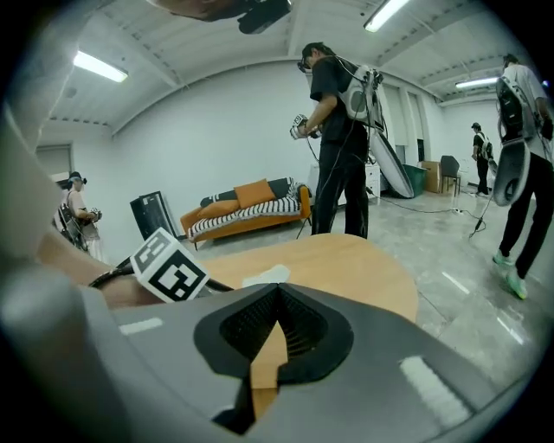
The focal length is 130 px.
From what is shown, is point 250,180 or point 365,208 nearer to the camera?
point 365,208

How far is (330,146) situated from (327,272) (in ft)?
2.232

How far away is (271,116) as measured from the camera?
66.81 inches

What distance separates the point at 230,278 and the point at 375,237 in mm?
1314

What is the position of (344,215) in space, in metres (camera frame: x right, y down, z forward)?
(0.916, -0.037, 1.743)

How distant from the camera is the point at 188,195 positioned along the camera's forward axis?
1.944 m

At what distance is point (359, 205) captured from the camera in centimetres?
84.1

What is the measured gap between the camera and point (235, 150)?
1816mm

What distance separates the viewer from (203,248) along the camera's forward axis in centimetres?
166.1

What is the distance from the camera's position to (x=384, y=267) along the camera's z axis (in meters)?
0.311

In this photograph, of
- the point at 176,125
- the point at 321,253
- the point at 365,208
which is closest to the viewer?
the point at 321,253

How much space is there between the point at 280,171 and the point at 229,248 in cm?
136.1

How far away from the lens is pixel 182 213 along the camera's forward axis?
2.022 m

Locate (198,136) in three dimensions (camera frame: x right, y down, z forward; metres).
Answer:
(-1.269, -1.296, 1.665)

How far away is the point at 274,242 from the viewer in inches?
58.03

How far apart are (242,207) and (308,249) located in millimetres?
1359

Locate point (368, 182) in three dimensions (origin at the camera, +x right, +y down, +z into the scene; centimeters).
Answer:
(131.7, -52.7, 168.8)

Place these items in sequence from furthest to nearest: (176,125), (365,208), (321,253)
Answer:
1. (176,125)
2. (365,208)
3. (321,253)

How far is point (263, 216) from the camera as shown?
4.972 feet

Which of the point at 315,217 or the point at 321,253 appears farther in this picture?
the point at 315,217

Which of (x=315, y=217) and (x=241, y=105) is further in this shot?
(x=241, y=105)

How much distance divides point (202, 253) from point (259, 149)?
67.15 inches

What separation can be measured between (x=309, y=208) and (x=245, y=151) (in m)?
1.293
